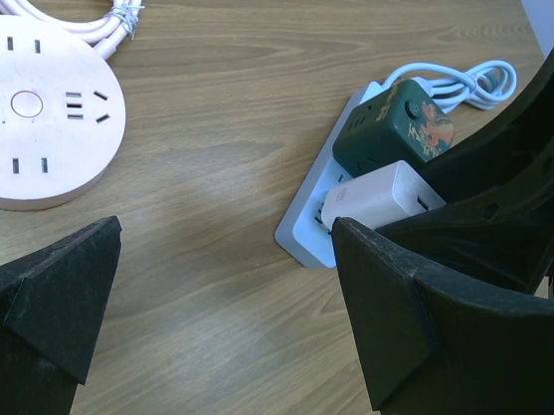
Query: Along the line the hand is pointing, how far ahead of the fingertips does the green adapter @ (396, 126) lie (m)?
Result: 0.101 m
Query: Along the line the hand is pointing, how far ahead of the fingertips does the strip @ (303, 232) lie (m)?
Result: 0.058 m
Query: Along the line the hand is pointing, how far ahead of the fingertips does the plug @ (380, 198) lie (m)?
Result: 0.046 m
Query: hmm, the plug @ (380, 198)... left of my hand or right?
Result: Right
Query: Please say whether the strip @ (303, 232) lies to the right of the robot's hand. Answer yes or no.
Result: Yes
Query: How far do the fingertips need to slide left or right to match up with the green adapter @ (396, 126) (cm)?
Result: Right: 10.5 cm
